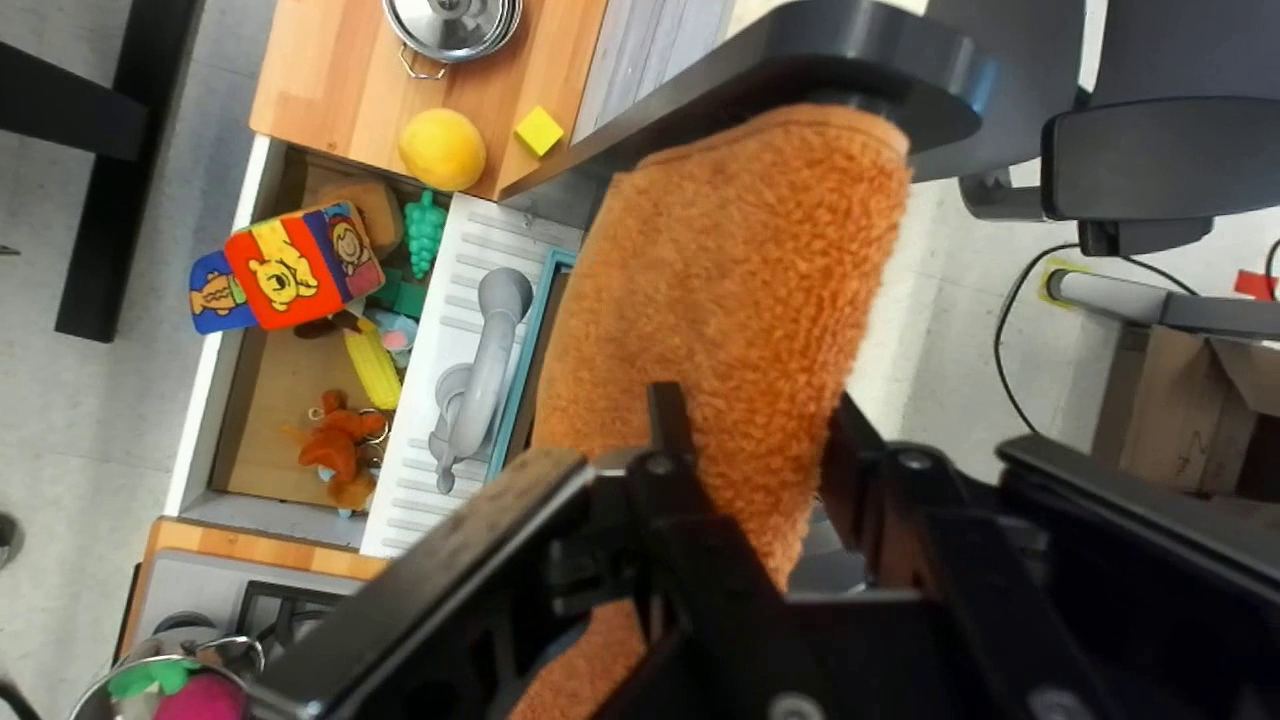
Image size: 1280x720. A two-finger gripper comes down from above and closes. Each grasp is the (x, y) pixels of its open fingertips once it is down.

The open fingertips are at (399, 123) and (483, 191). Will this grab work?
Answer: Yes

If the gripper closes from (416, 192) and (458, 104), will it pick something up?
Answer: Yes

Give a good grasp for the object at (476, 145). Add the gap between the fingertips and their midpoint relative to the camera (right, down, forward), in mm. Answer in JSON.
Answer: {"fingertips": [[392, 170], [495, 138]], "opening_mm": 81, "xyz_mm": [-148, -157, 559]}

